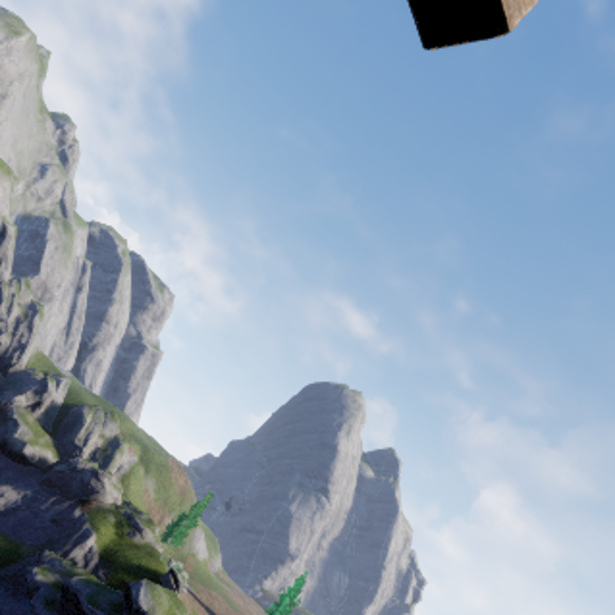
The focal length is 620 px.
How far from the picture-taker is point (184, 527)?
2897 inches

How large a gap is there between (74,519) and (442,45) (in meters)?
65.5

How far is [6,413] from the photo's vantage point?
232 ft

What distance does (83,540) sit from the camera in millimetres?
56236

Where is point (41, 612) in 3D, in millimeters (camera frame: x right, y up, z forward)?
(-20098, -22738, 43698)

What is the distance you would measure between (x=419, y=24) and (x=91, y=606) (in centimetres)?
4966

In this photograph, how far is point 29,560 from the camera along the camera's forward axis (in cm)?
5243

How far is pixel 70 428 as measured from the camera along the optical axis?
74373mm

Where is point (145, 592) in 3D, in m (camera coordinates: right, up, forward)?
(-12.17, -20.84, 44.02)

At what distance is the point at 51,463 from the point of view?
68.5m

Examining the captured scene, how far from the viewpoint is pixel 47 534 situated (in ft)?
185

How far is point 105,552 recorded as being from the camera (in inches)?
2228

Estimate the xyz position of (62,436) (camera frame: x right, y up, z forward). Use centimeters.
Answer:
(-3115, -1623, 7357)

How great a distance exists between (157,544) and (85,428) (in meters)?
18.8

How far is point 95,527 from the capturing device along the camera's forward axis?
58.4 m
